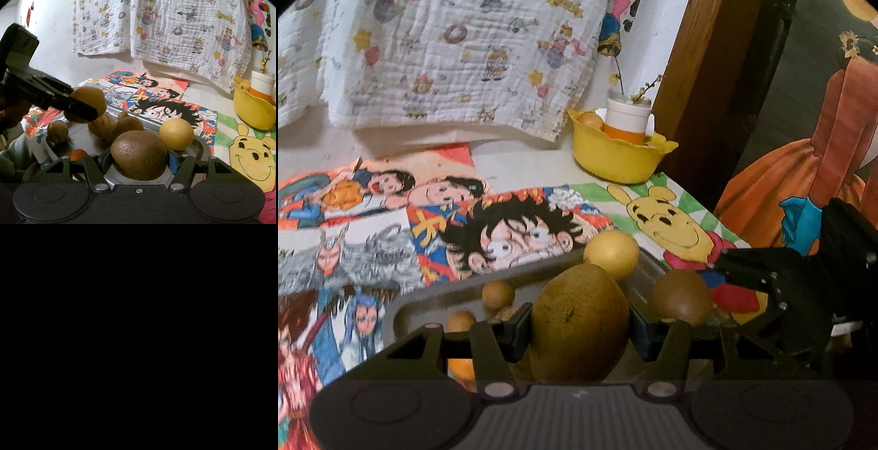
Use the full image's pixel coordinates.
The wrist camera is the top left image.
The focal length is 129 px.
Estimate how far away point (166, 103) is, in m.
0.369
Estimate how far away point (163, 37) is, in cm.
41.1
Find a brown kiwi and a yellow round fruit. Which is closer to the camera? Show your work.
Brown kiwi: pixel (138, 155), depth ≈ 11.0 cm
Yellow round fruit: pixel (175, 134), depth ≈ 20.0 cm
Depths: 11.0 < 20.0
Answer: brown kiwi
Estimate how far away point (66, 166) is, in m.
0.072
